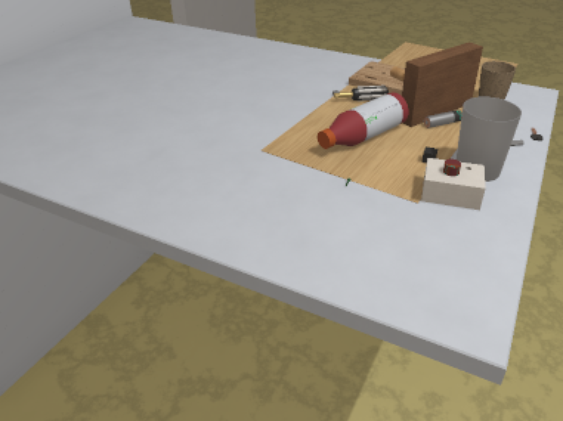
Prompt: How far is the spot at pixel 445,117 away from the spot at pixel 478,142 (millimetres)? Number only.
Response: 179

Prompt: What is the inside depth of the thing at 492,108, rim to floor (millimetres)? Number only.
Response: 103

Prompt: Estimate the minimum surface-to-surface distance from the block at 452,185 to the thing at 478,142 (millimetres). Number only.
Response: 12

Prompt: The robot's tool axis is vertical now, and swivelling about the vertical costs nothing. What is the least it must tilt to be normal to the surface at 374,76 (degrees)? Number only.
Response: 2

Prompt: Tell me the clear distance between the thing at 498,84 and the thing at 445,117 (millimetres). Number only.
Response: 86

